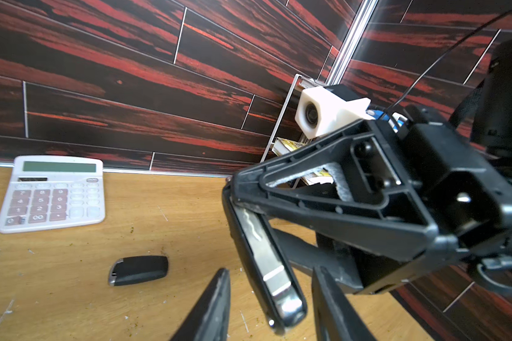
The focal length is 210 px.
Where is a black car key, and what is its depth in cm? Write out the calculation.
Position in the image: (137, 269)
Edge pixels: (136, 256), (139, 282)
Apparent size = √((139 - 136)² + (282 - 256)²) = 26 px
Actual size ≈ 3.7 cm
Depth = focal length × actual size / apparent size = 210 × 3.7 / 26 = 29.9 cm
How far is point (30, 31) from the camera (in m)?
0.344
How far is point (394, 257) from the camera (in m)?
0.086
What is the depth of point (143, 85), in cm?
46.6
